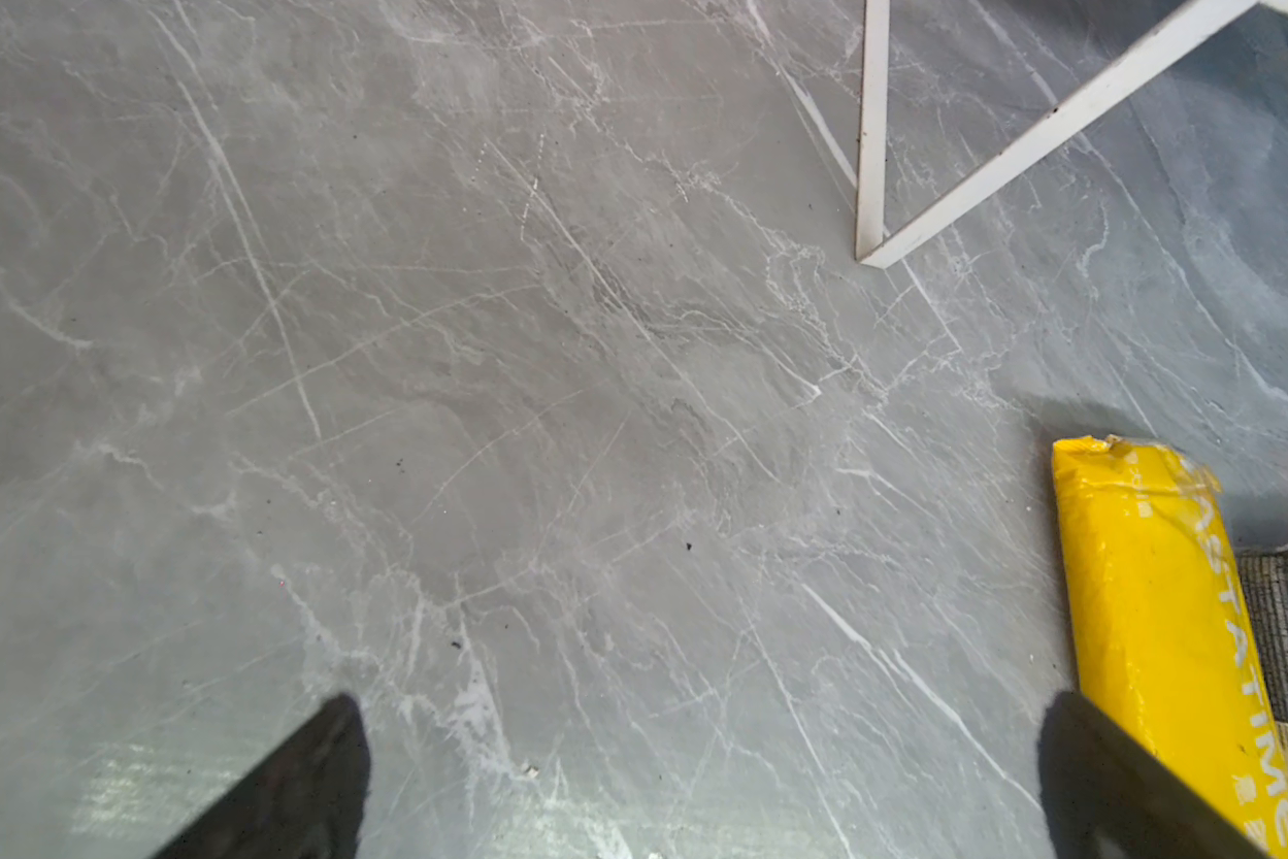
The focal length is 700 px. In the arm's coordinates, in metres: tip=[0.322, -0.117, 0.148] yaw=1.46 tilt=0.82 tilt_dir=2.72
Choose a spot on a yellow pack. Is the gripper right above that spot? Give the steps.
Yellow pack: at (1168, 672)
Where the gripper would land: (562, 650)
Offset right in the image ≈ 0.209 m
Offset up in the image ≈ -0.012 m
Image right, in the arm's axes = (cos(yaw), sin(yaw)) = (cos(1.46), sin(1.46)) = (0.111, 0.994)
Image up, in the arm's axes = (-sin(yaw), cos(yaw)) = (-0.994, 0.111)
Move = offset right * image right + offset up * image up = 0.209 * (0.111, 0.994) + (-0.012) * (-0.994, 0.111) = (0.035, 0.206) m
Goal = tip + move = (0.322, -0.117) + (0.035, 0.206) = (0.357, 0.089) m
Length of the move = sqrt(0.035^2 + 0.206^2) = 0.209 m
Lined up (within 0.02 m)? 0.209 >= 0.02, so no
